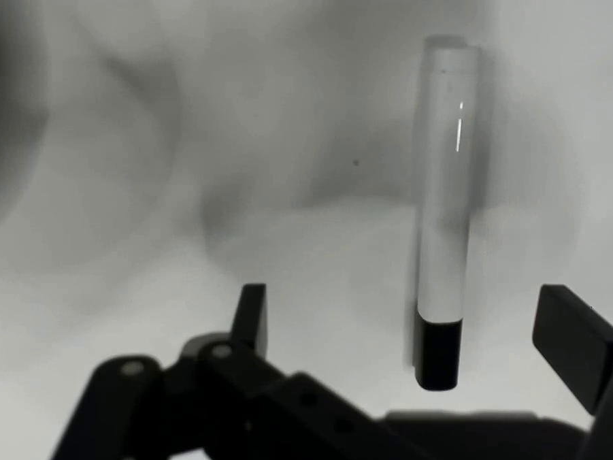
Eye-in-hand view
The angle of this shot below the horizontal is 69°.
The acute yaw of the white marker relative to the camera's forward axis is 0°.
